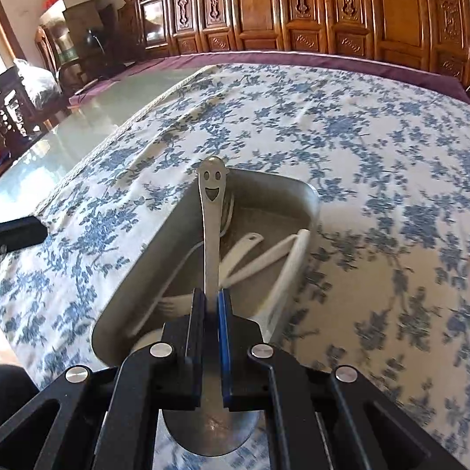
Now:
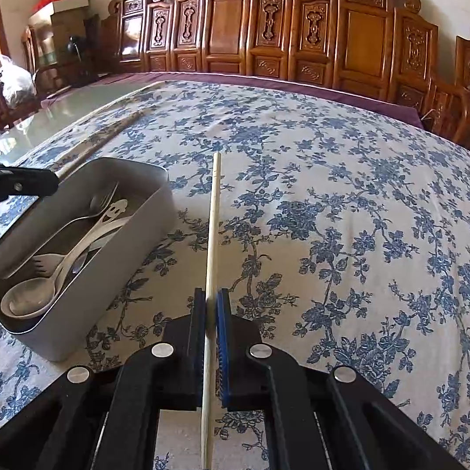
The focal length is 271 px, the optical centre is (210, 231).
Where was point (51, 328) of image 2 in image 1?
hidden
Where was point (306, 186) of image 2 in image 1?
[418, 187]
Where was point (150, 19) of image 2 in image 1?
[171, 2]
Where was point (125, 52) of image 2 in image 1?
[149, 38]
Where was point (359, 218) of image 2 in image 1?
[466, 220]
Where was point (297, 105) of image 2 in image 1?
[369, 88]
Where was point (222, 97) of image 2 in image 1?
[290, 81]
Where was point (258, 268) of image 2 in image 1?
[406, 283]
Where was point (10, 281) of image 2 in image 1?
[137, 336]
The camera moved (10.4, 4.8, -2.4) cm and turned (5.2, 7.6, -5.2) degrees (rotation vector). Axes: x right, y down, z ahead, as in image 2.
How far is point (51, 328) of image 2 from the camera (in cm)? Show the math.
Match in image 1: hidden, so can't triangulate
Estimated depth ≈ 15.8 cm
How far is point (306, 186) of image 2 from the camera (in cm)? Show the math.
Match in image 1: (418, 187)
Lens distortion: too large to triangulate
Estimated depth ≈ 31.8 cm
